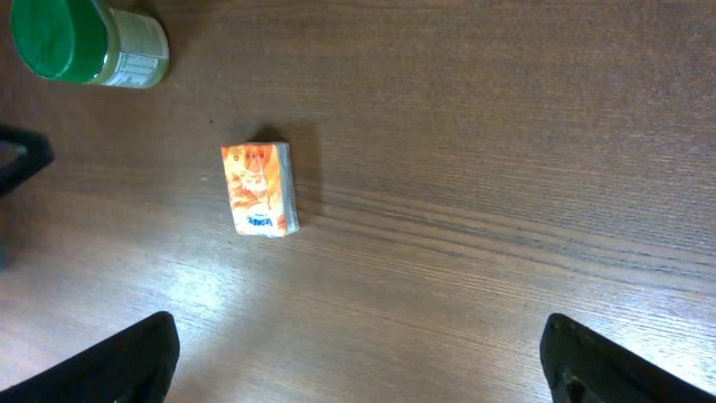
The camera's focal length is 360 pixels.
Looking at this frame, how far are the fingertips from the orange packet?
a) 212 millimetres
b) 101 millimetres
a)

Please say distance from gripper finger tip until the green lid.
a) 31 millimetres
b) 142 millimetres
c) 302 millimetres
d) 66 millimetres
c)

Alignment to the round green-lidded jar, two components please: lateral and vertical.
a) left 191 millimetres; up 67 millimetres
b) left 191 millimetres; down 67 millimetres
c) right 191 millimetres; down 67 millimetres
d) right 191 millimetres; up 67 millimetres
a)

Along the line the hand is pointing, how far ahead of the fingertips does the round green-lidded jar lie?
a) 206 millimetres
b) 352 millimetres
a)

